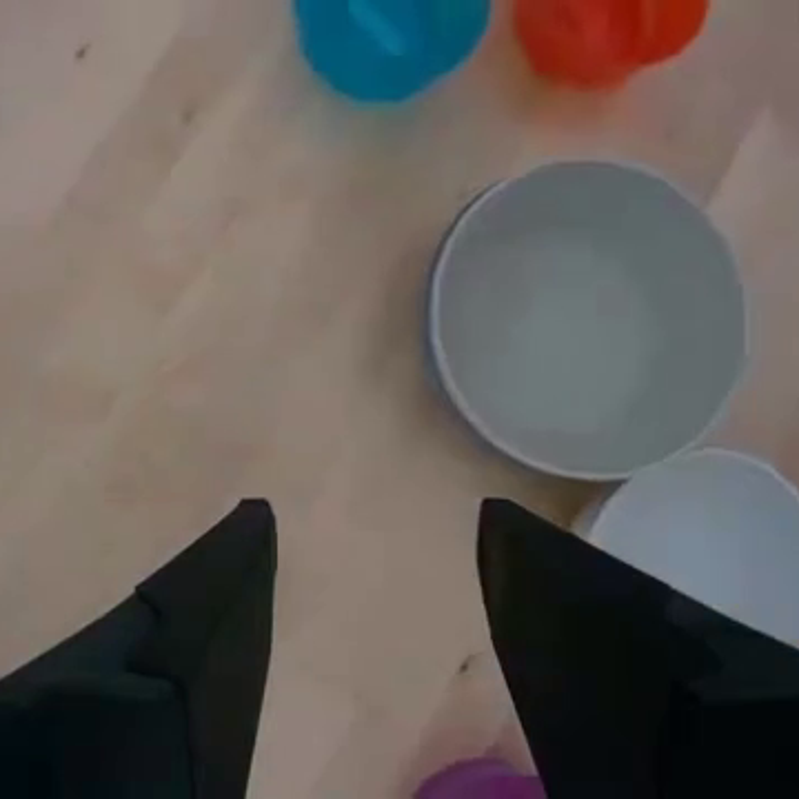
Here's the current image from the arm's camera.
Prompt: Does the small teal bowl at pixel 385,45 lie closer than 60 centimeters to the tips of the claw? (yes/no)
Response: Yes

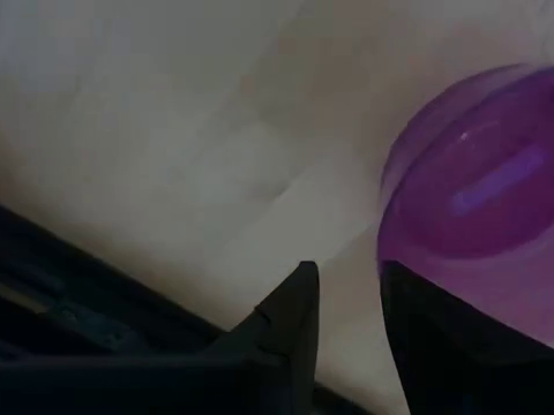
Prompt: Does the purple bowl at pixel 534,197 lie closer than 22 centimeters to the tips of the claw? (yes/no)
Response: Yes

